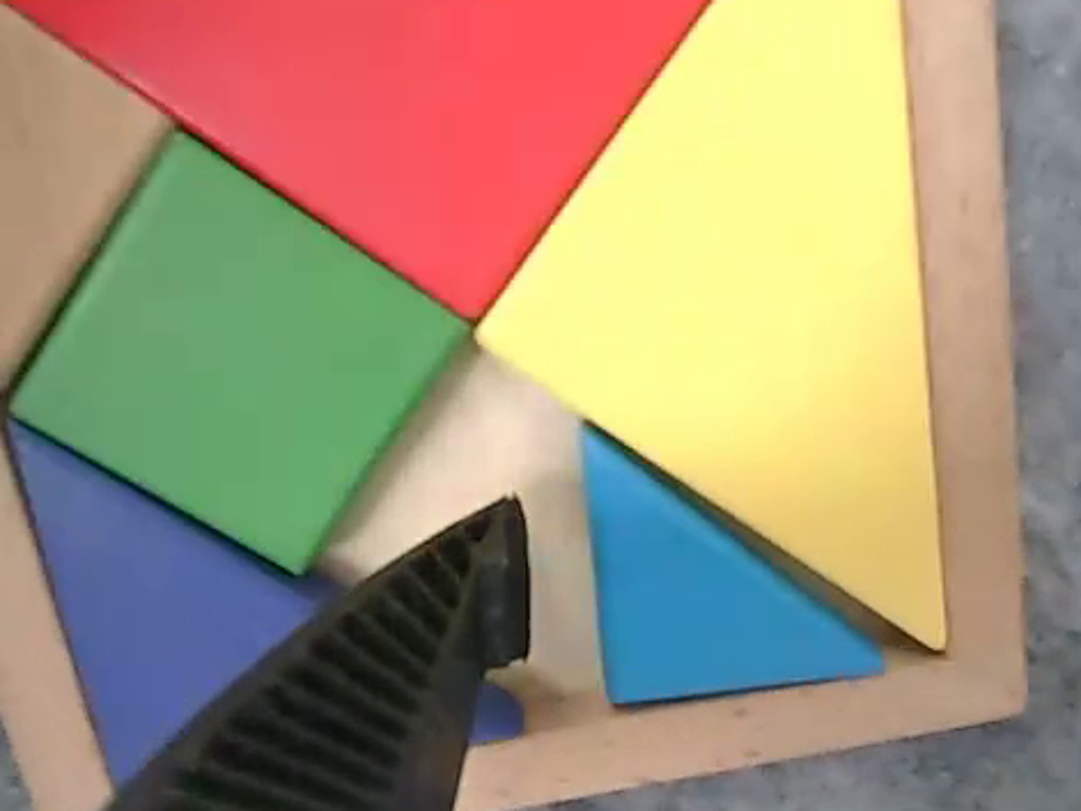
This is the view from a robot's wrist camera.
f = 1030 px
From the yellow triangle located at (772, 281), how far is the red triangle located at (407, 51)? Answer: About 50 millimetres
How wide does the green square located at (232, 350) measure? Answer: About 39 millimetres
